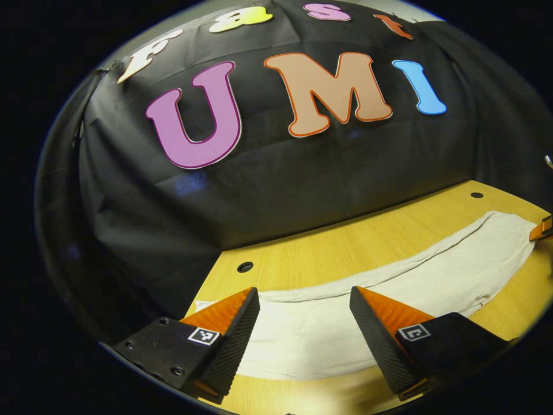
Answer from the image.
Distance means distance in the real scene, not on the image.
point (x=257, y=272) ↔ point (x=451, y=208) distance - 626 millimeters
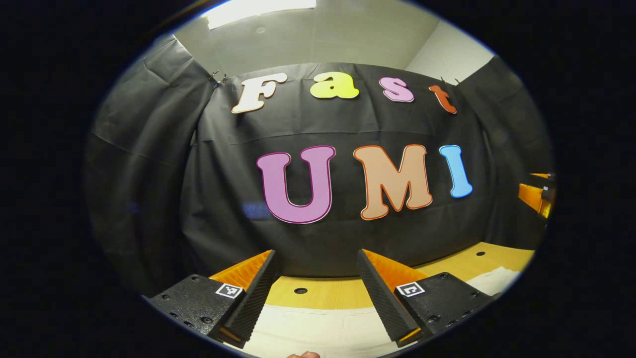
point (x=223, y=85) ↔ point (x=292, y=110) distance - 632 millimeters
